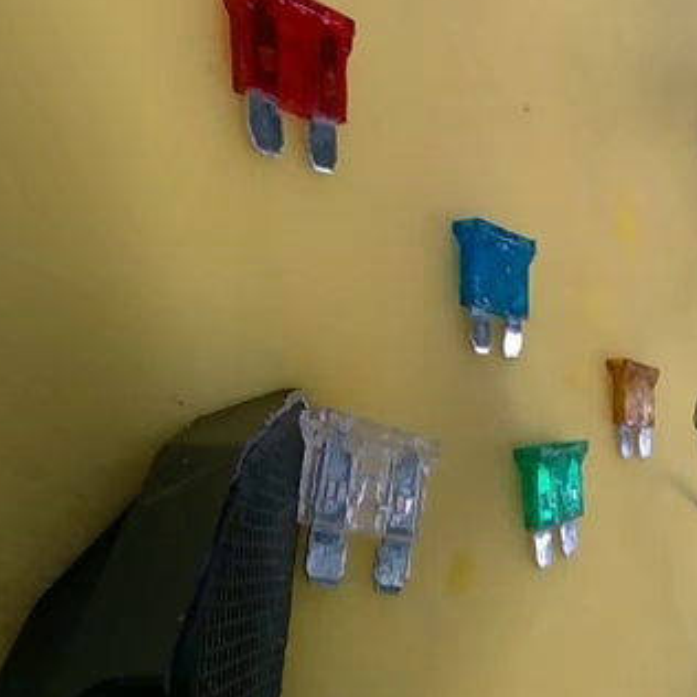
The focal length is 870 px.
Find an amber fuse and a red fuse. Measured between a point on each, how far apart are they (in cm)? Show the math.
Amber fuse: pixel (631, 398), depth: about 17.5 cm
Red fuse: pixel (287, 49), depth: about 10.2 cm
Gap across the image: about 7.3 cm
Depth gap = 17.5 - 10.2 = 7.3 cm
Straight-line distance = sqrt(gap across the image^2 + depth gap^2) = sqrt(7.3^2 + 7.3^2) = 10.3 cm
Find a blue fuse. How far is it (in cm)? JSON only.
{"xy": [492, 272], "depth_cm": 13.6}
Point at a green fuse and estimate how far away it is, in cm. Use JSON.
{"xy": [550, 479], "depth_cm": 14.0}
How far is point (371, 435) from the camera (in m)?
0.107
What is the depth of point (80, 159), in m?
0.081
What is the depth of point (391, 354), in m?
0.115
